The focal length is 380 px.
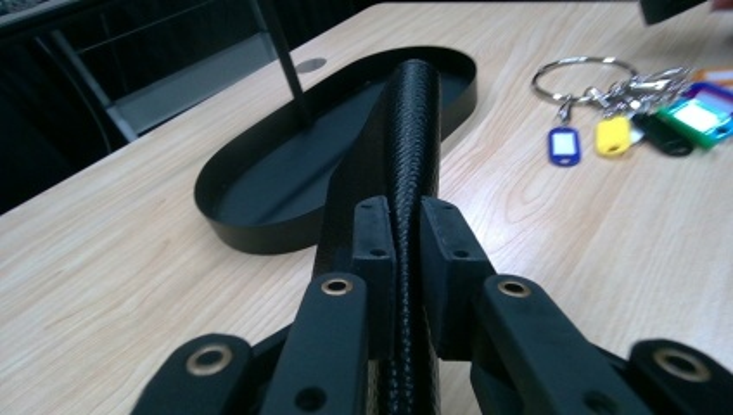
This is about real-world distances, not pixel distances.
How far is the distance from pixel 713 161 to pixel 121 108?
1804 millimetres

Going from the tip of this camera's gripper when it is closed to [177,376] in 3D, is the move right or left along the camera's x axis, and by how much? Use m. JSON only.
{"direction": "left", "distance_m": 0.037}

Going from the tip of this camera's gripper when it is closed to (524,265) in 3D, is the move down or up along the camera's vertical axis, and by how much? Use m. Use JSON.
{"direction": "down", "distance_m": 0.026}

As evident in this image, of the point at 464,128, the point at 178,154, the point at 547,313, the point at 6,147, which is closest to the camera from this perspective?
the point at 547,313

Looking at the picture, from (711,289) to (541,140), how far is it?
151 mm

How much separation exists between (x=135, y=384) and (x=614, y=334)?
0.261m

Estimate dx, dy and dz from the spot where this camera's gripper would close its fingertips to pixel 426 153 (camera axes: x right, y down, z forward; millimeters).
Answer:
(13, -28, 30)

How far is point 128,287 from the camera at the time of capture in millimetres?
279

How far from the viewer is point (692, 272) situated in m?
0.194

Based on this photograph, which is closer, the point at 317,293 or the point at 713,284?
the point at 317,293

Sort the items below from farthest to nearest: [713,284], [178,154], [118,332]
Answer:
[178,154]
[118,332]
[713,284]

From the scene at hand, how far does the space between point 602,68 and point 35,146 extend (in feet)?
5.392

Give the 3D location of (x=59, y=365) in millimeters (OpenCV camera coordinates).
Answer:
(-198, 102, 240)

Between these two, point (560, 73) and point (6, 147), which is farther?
point (6, 147)

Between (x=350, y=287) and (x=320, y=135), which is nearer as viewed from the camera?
(x=350, y=287)

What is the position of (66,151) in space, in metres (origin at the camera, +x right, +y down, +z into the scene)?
(-1.117, -0.211, 1.383)

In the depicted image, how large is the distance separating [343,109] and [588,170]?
0.248 meters

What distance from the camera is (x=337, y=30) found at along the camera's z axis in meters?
0.636

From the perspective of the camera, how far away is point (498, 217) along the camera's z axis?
0.252m

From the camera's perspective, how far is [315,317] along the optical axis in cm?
6.2

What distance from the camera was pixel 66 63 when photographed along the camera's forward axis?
137.4cm

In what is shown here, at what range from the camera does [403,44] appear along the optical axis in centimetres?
51.9

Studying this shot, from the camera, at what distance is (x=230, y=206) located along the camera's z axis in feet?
1.071

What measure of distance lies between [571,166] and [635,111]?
0.073 m

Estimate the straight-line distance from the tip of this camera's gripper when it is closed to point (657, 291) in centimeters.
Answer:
16.3

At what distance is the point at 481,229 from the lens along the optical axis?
247mm

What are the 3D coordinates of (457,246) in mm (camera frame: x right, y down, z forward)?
(19, 8, 81)
